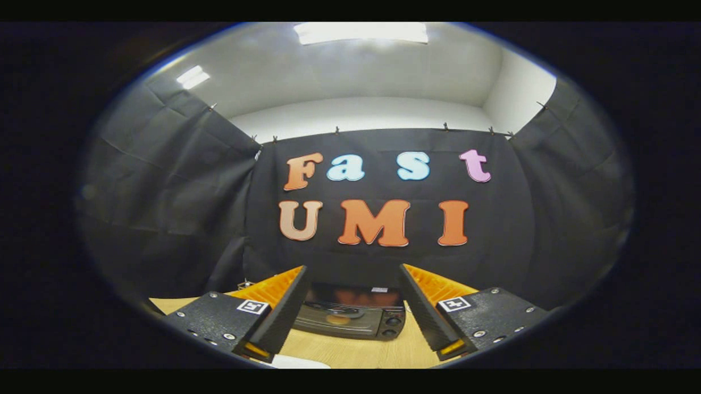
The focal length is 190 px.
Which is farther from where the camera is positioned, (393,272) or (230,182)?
(230,182)

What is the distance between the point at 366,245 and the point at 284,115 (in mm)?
2549

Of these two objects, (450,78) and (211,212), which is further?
(450,78)

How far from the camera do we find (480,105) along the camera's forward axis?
2.239 meters

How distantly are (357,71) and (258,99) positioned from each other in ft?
5.218

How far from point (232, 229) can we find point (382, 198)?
954mm

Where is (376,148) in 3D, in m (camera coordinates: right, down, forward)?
(0.169, -0.360, 1.146)

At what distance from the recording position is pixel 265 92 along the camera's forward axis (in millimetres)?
2184

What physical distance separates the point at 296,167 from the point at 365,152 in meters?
0.463

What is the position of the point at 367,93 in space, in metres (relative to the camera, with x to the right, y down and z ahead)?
(0.256, -1.790, 2.405)

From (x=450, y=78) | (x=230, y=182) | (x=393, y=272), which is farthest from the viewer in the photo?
(x=450, y=78)

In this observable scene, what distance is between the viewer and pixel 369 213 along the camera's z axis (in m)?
0.979

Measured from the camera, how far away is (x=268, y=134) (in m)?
2.341

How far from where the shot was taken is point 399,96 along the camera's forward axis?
240.5 centimetres

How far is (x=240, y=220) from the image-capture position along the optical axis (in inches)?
41.66

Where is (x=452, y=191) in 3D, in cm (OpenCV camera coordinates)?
(58.1, -3.4, 94.6)

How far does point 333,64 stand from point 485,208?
2.487m

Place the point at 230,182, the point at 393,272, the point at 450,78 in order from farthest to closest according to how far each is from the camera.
the point at 450,78
the point at 230,182
the point at 393,272

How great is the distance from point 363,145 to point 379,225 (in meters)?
0.609

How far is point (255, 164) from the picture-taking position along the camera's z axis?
1.233m

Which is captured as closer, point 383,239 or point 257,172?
point 383,239

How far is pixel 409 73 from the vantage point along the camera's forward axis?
191.8cm

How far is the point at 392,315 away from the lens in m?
0.353
